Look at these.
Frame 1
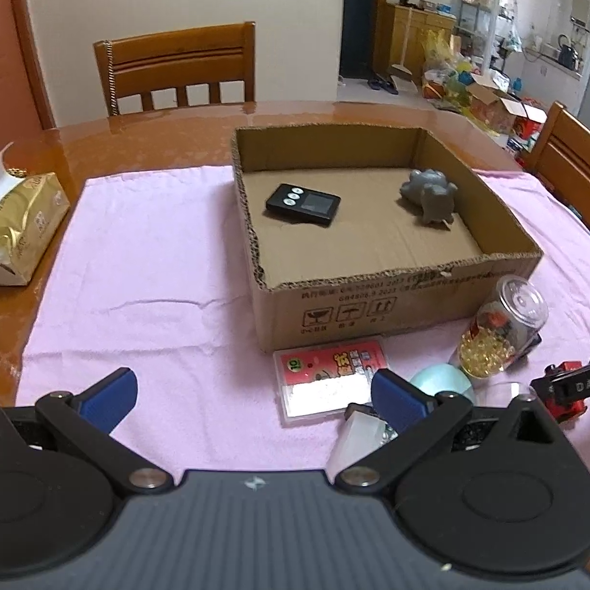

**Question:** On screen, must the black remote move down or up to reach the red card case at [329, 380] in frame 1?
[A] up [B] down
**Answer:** [B]

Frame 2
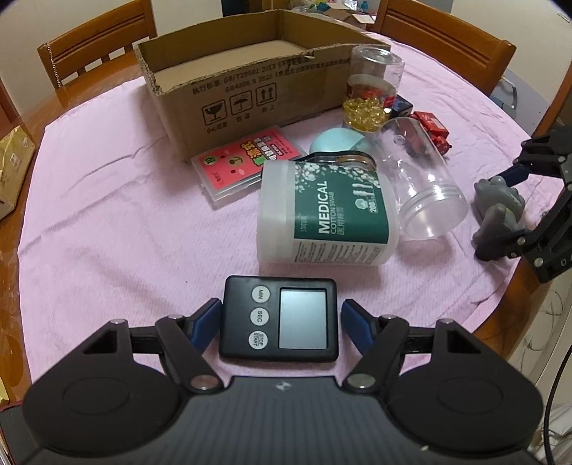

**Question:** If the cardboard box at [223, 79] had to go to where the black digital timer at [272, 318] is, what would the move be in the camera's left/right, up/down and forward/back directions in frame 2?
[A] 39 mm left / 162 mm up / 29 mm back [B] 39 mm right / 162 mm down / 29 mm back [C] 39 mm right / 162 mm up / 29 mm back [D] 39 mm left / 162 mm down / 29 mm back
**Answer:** [B]

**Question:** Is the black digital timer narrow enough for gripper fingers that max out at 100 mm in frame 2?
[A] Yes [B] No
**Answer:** [A]

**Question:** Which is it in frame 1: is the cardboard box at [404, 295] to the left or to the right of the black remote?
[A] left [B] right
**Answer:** [B]

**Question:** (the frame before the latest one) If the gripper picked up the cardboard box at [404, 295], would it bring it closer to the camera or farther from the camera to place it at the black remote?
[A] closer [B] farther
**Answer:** [B]

